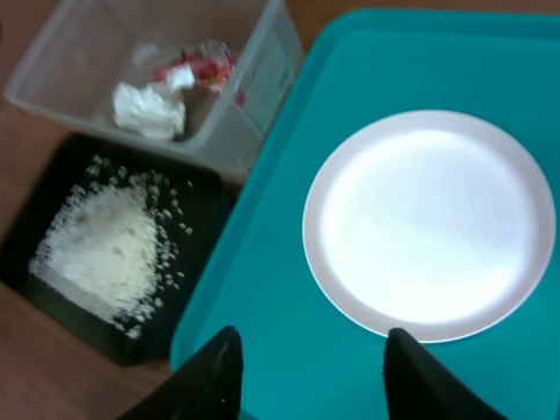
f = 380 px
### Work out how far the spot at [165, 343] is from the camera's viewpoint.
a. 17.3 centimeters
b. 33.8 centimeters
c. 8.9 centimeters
b. 33.8 centimeters

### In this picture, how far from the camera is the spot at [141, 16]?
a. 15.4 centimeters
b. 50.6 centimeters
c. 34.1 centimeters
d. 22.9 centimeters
b. 50.6 centimeters

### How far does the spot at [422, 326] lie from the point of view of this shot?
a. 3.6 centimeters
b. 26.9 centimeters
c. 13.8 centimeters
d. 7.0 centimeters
b. 26.9 centimeters

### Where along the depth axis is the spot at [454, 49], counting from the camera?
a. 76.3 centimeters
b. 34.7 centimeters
b. 34.7 centimeters

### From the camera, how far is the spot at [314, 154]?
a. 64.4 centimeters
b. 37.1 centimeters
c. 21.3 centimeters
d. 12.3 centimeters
b. 37.1 centimeters

